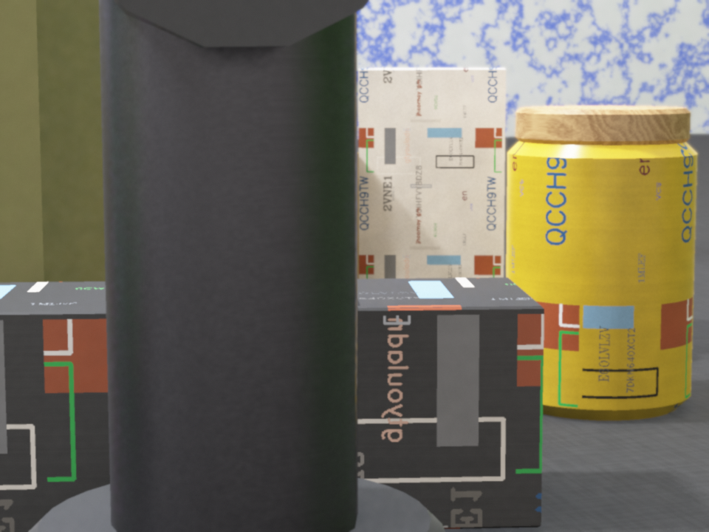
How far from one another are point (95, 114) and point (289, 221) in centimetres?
31.5

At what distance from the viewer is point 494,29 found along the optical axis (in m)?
3.371

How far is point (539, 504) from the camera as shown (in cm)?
49.6

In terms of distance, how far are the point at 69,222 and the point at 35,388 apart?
0.141m

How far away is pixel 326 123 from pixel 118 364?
0.255 feet

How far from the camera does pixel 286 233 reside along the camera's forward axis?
13.87 inches

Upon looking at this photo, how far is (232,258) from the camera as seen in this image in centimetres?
35.0

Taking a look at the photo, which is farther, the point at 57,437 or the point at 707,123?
the point at 707,123

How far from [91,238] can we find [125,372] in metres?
0.286

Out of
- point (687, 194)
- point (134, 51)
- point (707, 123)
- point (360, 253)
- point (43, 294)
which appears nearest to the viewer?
point (134, 51)

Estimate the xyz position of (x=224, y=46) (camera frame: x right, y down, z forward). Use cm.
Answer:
(-2.8, -4.8, 33.0)

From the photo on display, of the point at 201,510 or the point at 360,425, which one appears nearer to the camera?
the point at 201,510

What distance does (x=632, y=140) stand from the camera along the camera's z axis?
63.2 cm

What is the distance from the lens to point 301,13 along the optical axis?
33.2 cm

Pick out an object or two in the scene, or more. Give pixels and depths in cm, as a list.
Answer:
- jar (606, 254): 63.4 cm

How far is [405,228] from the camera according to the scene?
2.544ft

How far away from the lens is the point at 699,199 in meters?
1.751

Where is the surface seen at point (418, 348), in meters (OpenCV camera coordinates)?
(0.021, 0.027, 0.487)
